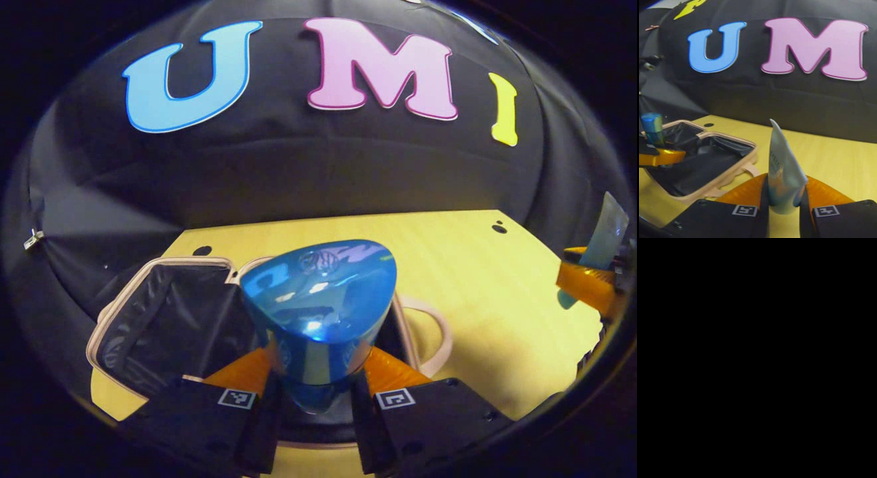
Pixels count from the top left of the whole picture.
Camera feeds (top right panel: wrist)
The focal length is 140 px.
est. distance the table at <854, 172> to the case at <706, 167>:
0.45 m.
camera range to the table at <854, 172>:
0.31 m.
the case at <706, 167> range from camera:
0.34 m.
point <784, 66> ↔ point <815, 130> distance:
0.32 m.
